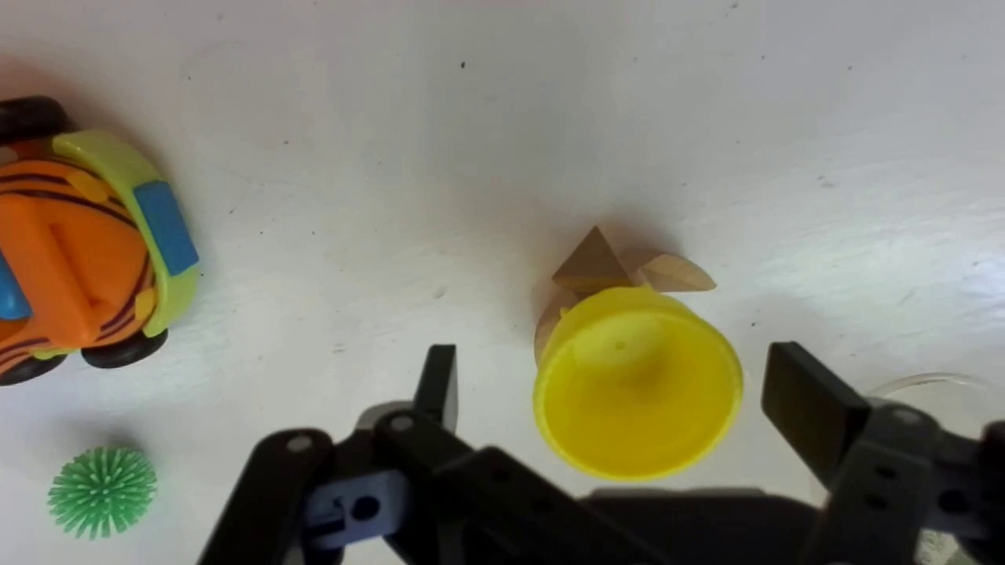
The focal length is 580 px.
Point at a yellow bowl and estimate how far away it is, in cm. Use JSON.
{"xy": [640, 375], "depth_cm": 19.0}
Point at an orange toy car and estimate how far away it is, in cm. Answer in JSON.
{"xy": [99, 257], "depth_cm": 18.1}
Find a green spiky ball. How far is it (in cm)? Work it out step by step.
Location: (103, 491)
Endpoints: (88, 451), (115, 530)
Size in pixels = sqrt((115 - 88)^2 + (530 - 451)^2) = 83 px
Real size ≈ 3.7 cm
Distance from the camera = focal length * real size / size in pixels = 580 * 3.7 / 83 = 25.9 cm
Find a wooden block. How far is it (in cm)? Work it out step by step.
Location: (591, 271)
Endpoints: (565, 288), (616, 254)
Size in pixels = sqrt((616 - 565)^2 + (288 - 254)^2) = 61 px
Real size ≈ 2.1 cm
Distance from the camera = focal length * real size / size in pixels = 580 * 2.1 / 61 = 20.0 cm
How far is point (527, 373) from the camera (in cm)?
25.2
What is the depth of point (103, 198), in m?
0.185
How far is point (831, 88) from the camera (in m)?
0.206
